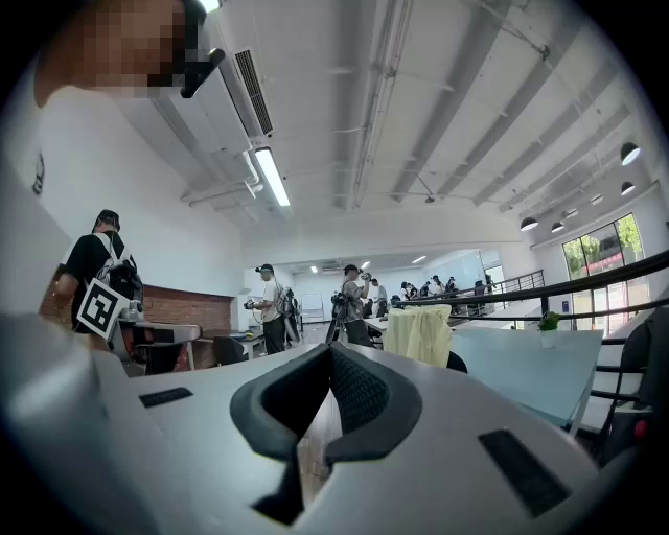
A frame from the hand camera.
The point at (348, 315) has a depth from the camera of 2.2 meters.
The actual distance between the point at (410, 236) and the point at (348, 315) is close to 2.8 meters.
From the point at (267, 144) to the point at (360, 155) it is 1.4 meters.
